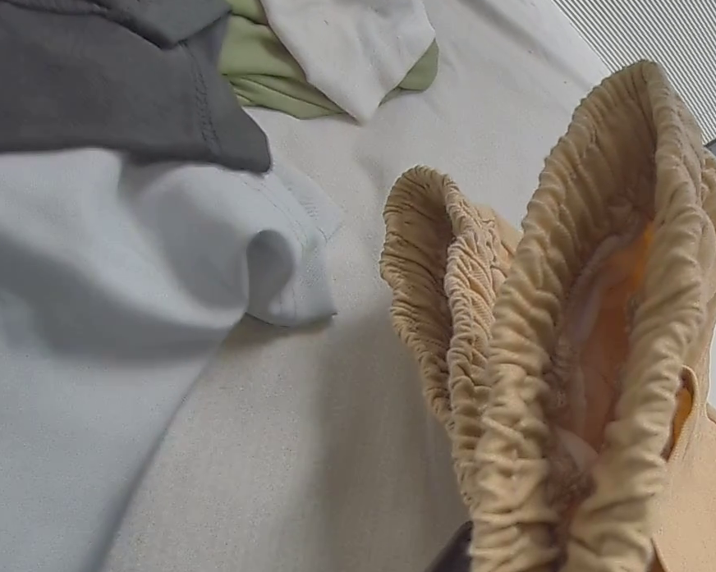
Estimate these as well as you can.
Could you estimate how much farther the spot at pixel <658, 4> is from the camera than the spot at pixel <277, 153>?
1) 24.9 inches
2) 41.7 inches
3) 69.7 inches
=> 1)
Give the depth of the spot at pixel <297, 235> relative to the camera.
1) 5.1 inches
2) 8.2 inches
3) 3.2 inches
=> 1)
Distance of the spot at pixel <180, 195> from the lens?
1) 4.5 inches
2) 1.8 inches
3) 2.9 inches
=> 1)
How far apart, point to point, are the spot at pixel <277, 153> and the spot at pixel <153, 440>?
1) 2.0 inches
2) 4.5 inches
3) 9.9 inches
=> 2)
What's the distance to the spot at pixel <351, 240> from the camera position?
1) 6.9 inches
2) 13.7 inches
3) 27.2 inches
=> 1)
